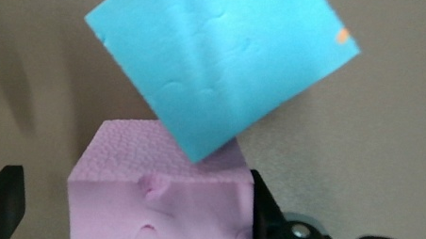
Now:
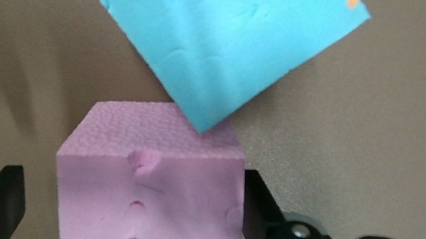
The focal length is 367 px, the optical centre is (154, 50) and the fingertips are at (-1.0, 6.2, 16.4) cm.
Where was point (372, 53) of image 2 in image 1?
[365, 76]
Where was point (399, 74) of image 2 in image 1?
[391, 98]
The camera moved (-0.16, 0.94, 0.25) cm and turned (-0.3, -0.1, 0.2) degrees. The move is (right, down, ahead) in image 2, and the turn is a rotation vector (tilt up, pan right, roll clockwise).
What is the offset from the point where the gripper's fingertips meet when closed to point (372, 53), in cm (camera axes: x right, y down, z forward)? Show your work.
Same point in image 1: (365, 76)
Lens distortion: small
Without the rotation = (365, 76) rotated by (0.3, 0.1, -0.2) degrees = (366, 73)
Parallax in y = 73 − 53 = 20 px
Pixels from centre = 73 − 50 = 23 px
Depth = (focal length × move down − pixels from centre × move ahead) ÷ parallax = (367 × 0.94 − 23 × 0.25) ÷ 20 = (344.98 − 5.75) ÷ 20 = 339.23 ÷ 20 = 17.0 cm
Right of the camera ≈ 10.3 cm
Down from the camera ≈ 0.1 cm
From the fingertips = (right, down, depth) − fingertips = (10.3, 0.1, 17.0) − (-1.0, 6.2, 16.4) = (11.3, -6.1, 0.6) cm
Between the fingers? no
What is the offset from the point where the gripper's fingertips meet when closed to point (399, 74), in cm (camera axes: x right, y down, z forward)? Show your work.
Same point in image 1: (391, 98)
Lens distortion: small
Without the rotation = (391, 98) rotated by (0.3, 0.1, -0.2) degrees = (392, 95)
Parallax in y = 95 − 74 = 21 px
Pixels from centre = 95 − 50 = 45 px
Depth = (focal length × move down − pixels from centre × move ahead) ÷ parallax = (367 × 0.94 − 45 × 0.25) ÷ 21 = (344.98 − 11.25) ÷ 21 = 333.73 ÷ 21 = 15.9 cm
Right of the camera = (x − centre x) × depth ÷ focal length = (399 − 154) × 15.9 ÷ 367 = 10.6 cm
Down from the camera = (y − centre y) × depth ÷ focal length = (74 − 50) × 15.9 ÷ 367 = 1.0 cm
From the fingertips = (right, down, depth) − fingertips = (10.6, 1.0, 15.9) − (-1.0, 6.2, 16.4) = (11.6, -5.2, -0.5) cm
Between the fingers? no
